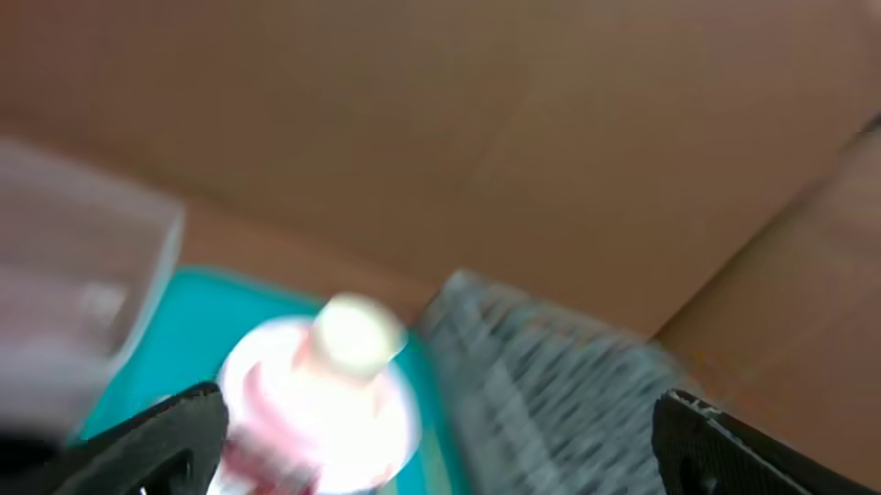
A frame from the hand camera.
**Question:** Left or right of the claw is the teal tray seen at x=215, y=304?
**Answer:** Left

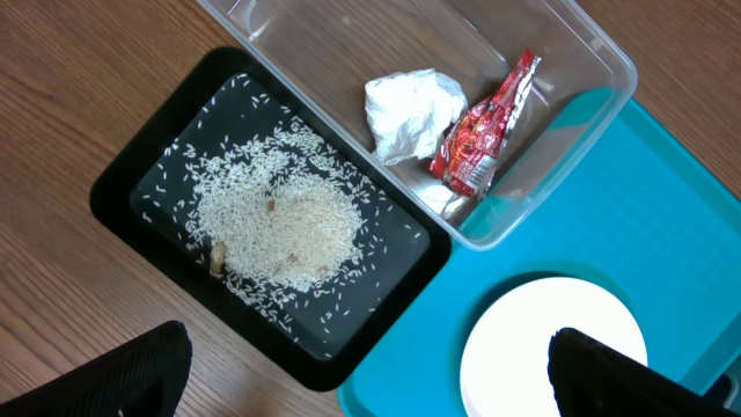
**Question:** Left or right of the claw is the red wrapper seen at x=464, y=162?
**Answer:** Right

